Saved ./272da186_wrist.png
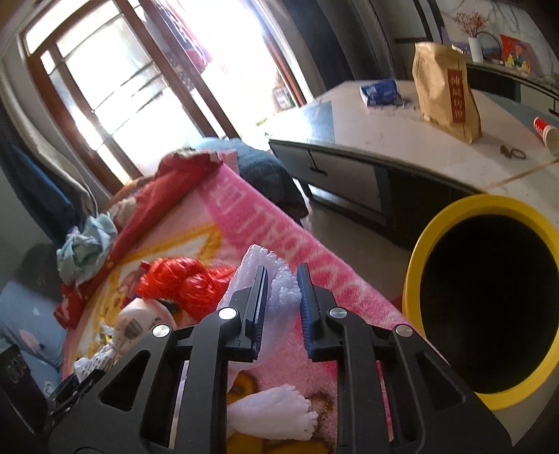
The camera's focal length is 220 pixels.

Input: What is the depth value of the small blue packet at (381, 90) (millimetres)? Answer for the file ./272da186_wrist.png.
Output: 655 mm
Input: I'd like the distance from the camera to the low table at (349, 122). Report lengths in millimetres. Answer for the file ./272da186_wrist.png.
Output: 675 mm
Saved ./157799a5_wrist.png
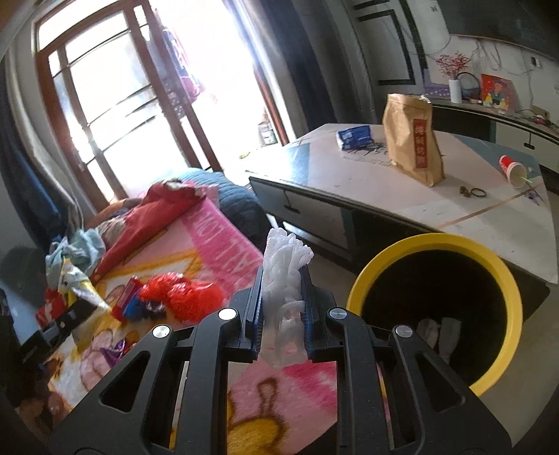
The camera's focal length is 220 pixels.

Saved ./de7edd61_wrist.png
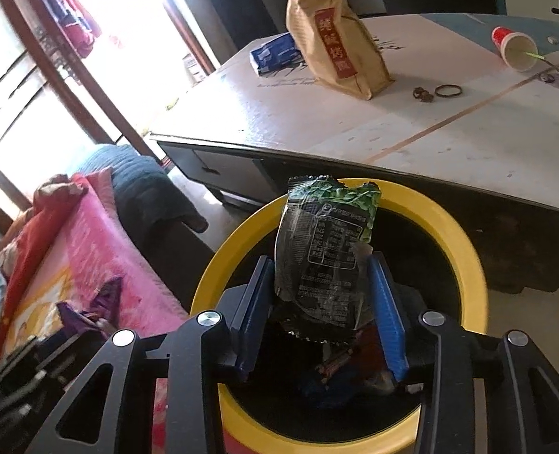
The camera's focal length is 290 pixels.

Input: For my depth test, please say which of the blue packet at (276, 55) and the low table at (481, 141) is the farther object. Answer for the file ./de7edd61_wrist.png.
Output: the blue packet
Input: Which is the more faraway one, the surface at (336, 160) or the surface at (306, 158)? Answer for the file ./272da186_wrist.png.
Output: the surface at (306, 158)
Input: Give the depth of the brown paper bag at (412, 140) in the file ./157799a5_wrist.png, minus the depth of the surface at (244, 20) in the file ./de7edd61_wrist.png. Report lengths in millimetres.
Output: -1041 mm
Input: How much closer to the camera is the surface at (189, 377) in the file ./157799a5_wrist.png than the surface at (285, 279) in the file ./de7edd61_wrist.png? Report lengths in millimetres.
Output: 75 mm
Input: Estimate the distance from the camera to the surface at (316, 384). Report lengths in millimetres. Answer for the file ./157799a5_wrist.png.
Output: 155 mm
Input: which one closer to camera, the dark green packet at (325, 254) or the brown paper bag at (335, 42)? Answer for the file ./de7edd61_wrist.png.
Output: the dark green packet
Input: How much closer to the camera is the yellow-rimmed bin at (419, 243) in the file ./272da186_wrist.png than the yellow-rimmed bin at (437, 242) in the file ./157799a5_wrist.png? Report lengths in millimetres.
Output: 66 mm
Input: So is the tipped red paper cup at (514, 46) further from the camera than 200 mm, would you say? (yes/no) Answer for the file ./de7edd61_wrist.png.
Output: yes
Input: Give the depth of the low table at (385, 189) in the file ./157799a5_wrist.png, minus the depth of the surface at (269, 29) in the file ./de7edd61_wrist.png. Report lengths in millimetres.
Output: -1075 mm
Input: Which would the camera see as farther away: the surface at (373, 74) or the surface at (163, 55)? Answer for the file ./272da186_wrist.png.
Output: the surface at (373, 74)
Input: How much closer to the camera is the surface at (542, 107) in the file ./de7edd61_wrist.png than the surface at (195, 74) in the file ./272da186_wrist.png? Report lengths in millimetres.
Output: 923 mm
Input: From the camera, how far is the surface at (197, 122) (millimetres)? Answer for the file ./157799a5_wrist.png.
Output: 1500 mm
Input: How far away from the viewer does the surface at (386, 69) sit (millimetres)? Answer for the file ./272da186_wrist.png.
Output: 1370 mm
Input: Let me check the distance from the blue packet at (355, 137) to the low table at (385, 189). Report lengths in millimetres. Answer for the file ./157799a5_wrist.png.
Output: 392 mm
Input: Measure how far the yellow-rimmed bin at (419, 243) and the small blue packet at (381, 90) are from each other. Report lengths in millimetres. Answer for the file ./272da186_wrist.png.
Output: 749 mm
